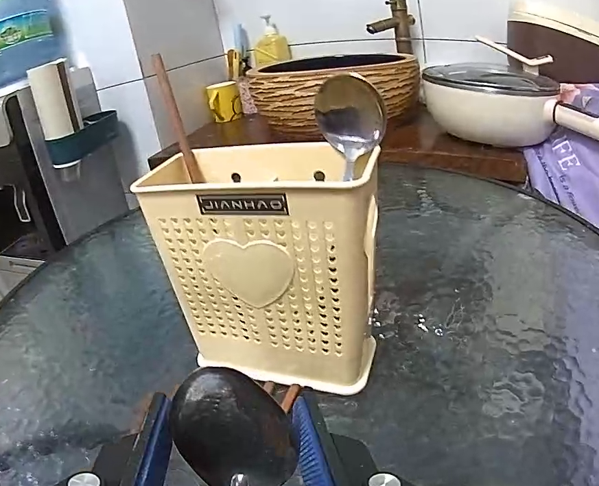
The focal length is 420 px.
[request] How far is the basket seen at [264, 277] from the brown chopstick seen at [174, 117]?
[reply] 5.4 inches
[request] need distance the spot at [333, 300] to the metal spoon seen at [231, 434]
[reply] 5.9 inches
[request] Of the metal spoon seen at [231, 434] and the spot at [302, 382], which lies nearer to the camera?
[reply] the metal spoon seen at [231, 434]
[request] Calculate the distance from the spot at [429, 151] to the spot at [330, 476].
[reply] 27.9 inches
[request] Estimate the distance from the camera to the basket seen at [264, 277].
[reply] 9.7 inches
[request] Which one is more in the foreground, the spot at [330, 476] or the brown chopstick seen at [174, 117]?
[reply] the spot at [330, 476]
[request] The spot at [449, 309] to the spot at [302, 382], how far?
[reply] 5.9 inches
